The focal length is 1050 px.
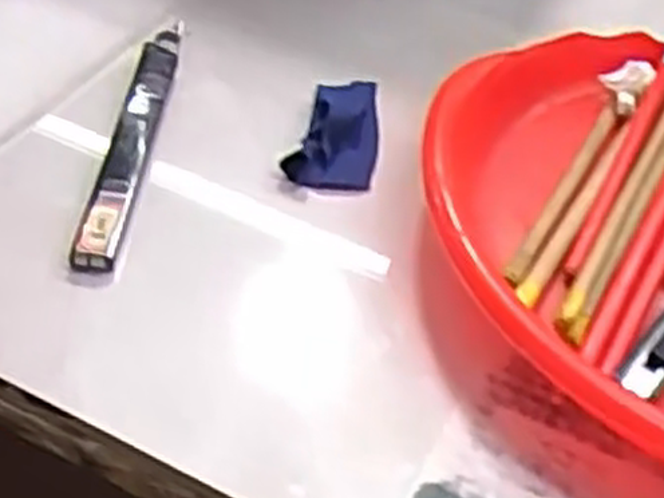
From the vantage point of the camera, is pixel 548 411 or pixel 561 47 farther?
pixel 561 47

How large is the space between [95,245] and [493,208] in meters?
0.140

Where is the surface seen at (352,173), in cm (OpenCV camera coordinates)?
(0.8, -2.9, 39.7)

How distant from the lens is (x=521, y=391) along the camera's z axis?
1.085 ft

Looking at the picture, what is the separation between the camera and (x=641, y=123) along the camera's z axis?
41.4 cm

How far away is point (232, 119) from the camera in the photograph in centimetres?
42.2

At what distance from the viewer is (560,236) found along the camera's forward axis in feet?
1.212

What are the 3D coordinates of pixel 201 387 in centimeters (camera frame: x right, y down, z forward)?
(-4.0, 4.2, 32.3)

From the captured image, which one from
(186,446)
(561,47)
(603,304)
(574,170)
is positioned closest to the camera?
(186,446)

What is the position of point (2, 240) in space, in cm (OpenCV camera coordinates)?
(-11.2, -0.3, 36.1)

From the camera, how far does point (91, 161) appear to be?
1.287 feet

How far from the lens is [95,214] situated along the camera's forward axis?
0.368 meters

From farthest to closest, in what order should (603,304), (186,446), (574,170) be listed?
(574,170), (603,304), (186,446)

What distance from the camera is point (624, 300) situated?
35.4 centimetres

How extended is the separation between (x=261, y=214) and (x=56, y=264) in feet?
0.243

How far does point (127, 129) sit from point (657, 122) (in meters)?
0.207

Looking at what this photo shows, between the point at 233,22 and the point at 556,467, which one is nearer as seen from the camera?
the point at 556,467

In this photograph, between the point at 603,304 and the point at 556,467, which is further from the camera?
the point at 603,304

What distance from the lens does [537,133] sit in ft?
1.355

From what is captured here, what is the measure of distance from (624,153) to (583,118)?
0.030m

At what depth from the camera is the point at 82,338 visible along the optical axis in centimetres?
33.5

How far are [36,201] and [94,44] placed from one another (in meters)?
0.093

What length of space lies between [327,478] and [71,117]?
187mm
